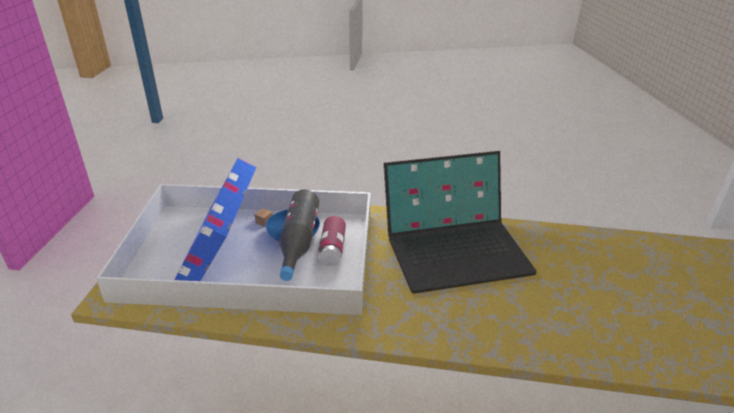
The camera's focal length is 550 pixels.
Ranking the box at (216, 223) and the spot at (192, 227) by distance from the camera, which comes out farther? spot at (192, 227)
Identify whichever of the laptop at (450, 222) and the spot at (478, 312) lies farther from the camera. laptop at (450, 222)
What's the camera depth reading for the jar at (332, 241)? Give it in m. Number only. 1.39
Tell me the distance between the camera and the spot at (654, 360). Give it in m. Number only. 1.17
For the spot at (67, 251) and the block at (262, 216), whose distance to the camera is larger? spot at (67, 251)
